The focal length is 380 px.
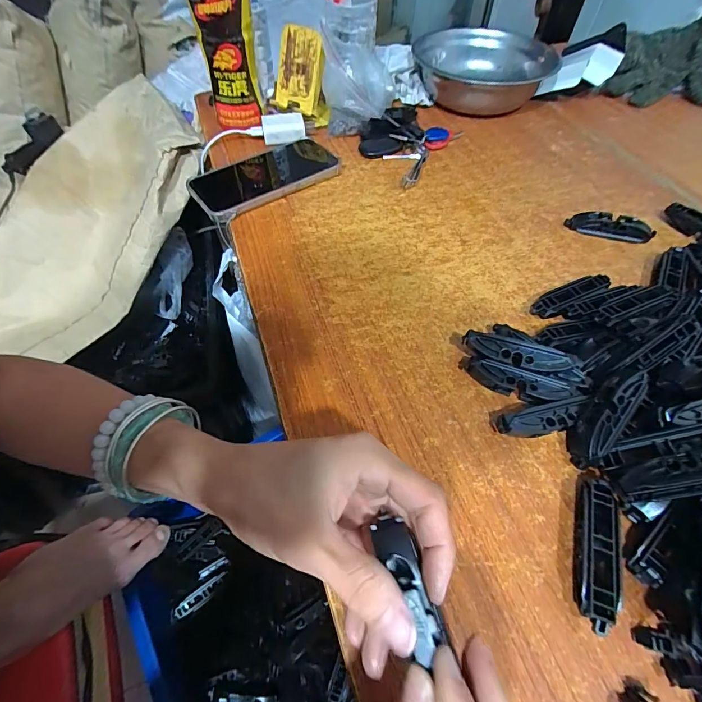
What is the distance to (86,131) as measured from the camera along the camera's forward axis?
660 millimetres

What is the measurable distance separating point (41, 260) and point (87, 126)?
0.248 meters

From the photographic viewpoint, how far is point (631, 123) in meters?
0.529

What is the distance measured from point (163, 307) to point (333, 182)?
473 mm

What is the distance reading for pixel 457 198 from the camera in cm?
42.6

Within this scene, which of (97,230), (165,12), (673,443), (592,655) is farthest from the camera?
(165,12)

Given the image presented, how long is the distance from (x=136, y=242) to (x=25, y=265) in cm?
19.2

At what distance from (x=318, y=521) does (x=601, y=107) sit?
0.698 meters

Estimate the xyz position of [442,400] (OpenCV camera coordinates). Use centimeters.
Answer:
(6.9, 3.7, 28.2)

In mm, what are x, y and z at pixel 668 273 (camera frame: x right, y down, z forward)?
(283, -69, 336)

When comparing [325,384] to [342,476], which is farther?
[325,384]

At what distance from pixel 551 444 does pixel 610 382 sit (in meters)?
0.057

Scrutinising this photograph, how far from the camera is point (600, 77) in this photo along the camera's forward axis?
52.7cm

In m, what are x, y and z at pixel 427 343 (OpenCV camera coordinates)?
(0.064, -0.006, 0.312)

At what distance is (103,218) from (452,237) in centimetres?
62.9

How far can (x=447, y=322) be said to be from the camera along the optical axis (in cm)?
32.5

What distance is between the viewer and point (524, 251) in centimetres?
37.4

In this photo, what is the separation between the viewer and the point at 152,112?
0.640 metres

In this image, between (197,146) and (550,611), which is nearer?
(550,611)

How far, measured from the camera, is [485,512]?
0.237 m

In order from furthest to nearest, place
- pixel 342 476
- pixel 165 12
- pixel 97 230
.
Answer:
pixel 165 12, pixel 97 230, pixel 342 476

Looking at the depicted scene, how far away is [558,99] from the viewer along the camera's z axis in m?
0.561

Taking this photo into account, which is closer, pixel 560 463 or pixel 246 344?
pixel 560 463
